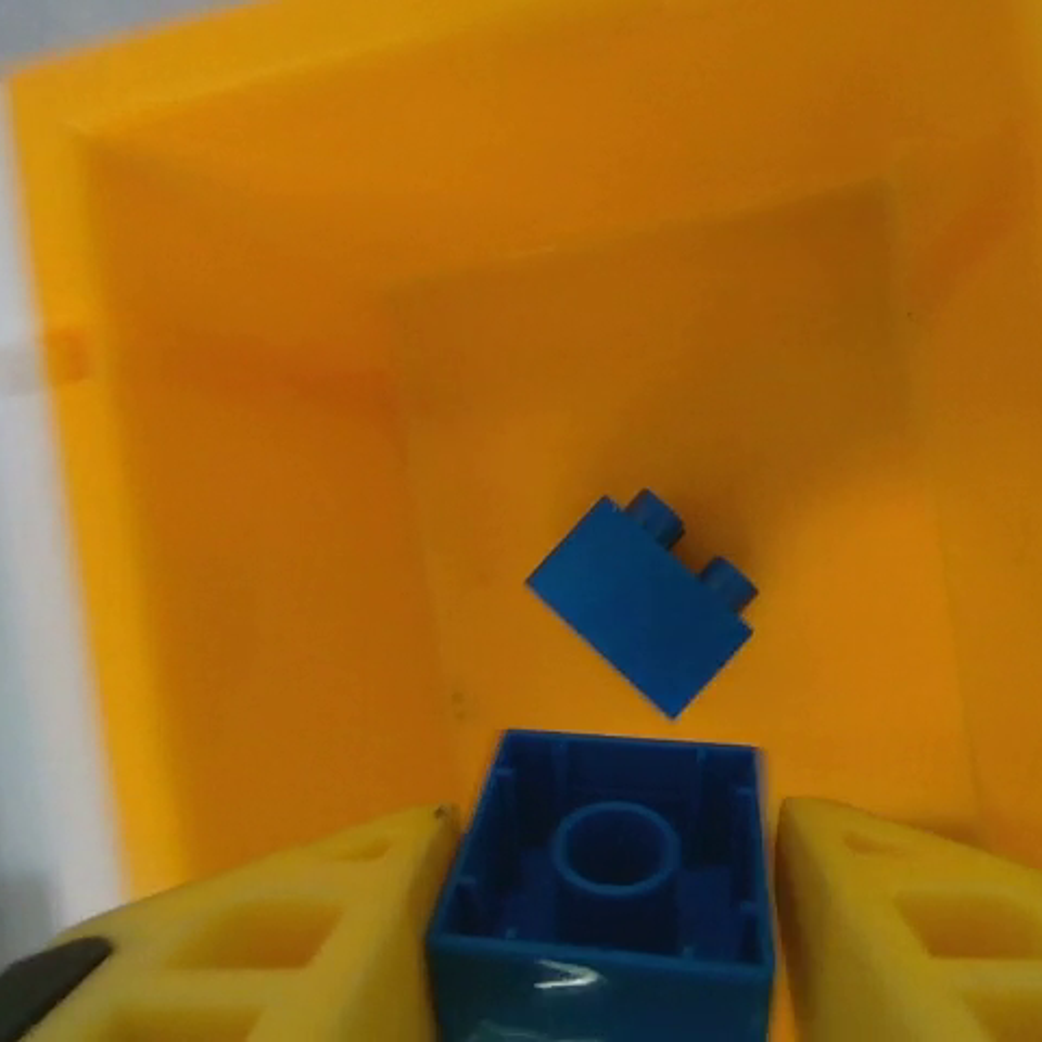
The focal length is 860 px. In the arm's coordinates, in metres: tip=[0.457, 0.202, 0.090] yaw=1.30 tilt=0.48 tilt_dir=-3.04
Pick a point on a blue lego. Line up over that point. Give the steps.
Blue lego: pixel (604, 910)
Where the gripper would land: (615, 845)
Gap right in the image ~ 0.001 m
Gap up in the image ~ -0.002 m
Image right, in the arm's axes = (cos(yaw), sin(yaw)) = (cos(1.30), sin(1.30)) = (0.267, 0.964)
Image up, in the arm's axes = (-sin(yaw), cos(yaw)) = (-0.964, 0.267)
Move = gap right * image right + gap up * image up = 0.001 * (0.267, 0.964) + (-0.002) * (-0.964, 0.267) = (0.002, 0.000) m
New position = tip + move = (0.457, 0.202) + (0.002, 0.000) = (0.459, 0.202) m
Length of the move = sqrt(0.002**2 + 0.000**2) = 0.002 m
Lined up already (within 0.02 m)? 0.002 < 0.02, so yes
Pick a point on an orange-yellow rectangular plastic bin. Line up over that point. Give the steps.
Orange-yellow rectangular plastic bin: pixel (411, 276)
Where the gripper would land: (615, 845)
Gap right in the image ~ -0.048 m
Gap up in the image ~ 0.081 m
Image right, in the arm's axes = (cos(yaw), sin(yaw)) = (cos(1.30), sin(1.30)) = (0.267, 0.964)
Image up, in the arm's axes = (-sin(yaw), cos(yaw)) = (-0.964, 0.267)
Move = gap right * image right + gap up * image up = -0.048 * (0.267, 0.964) + 0.081 * (-0.964, 0.267) = (-0.091, -0.025) m
New position = tip + move = (0.457, 0.202) + (-0.091, -0.025) = (0.366, 0.177) m
Length of the move = sqrt((-0.091)**2 + (-0.025)**2) = 0.094 m
Lined up already (within 0.02 m)? 0.094 >= 0.02, so no
